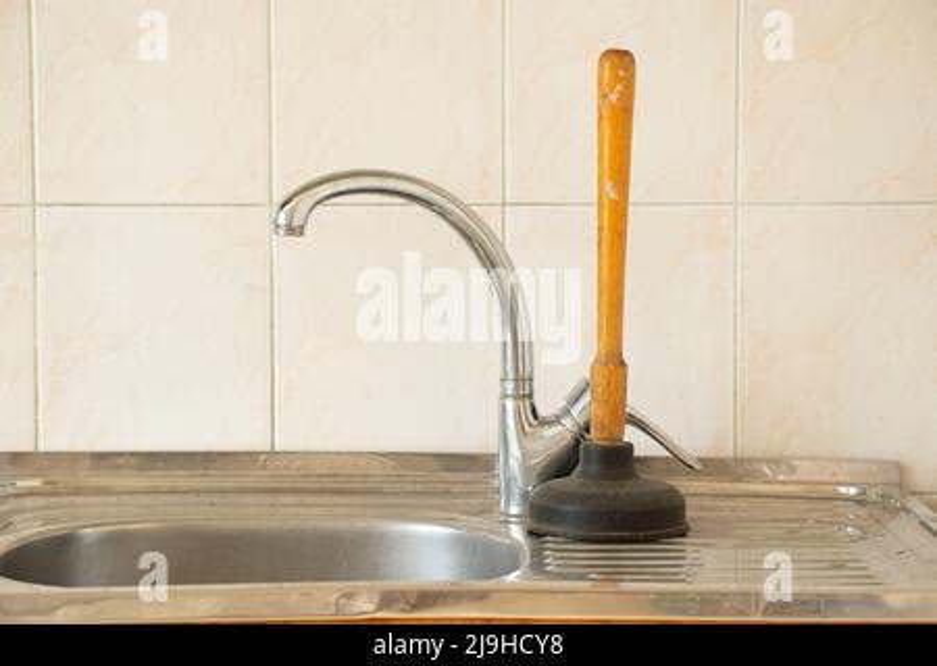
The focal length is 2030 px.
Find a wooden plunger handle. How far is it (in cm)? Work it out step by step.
Position in the image: (613, 242)
Endpoints: (604, 442), (617, 50)
Span in pixels = √((617 − 604)² + (442 − 50)²) = 392 px
True span ≈ 30.9 cm
Distance from the camera = focal length × true span / span in pixels = 2030 × 30.9 / 392 = 160.0 cm
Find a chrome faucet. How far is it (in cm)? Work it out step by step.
Position in the image: (519, 413)
Endpoints: (357, 171), (577, 454)
Span in pixels = √((577 − 357)² + (454 − 171)²) = 358 px
True span ≈ 29.6 cm
Distance from the camera = focal length × true span / span in pixels = 2030 × 29.6 / 358 = 167.8 cm
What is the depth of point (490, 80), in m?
1.80
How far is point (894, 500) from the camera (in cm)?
174.8
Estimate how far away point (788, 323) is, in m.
1.80
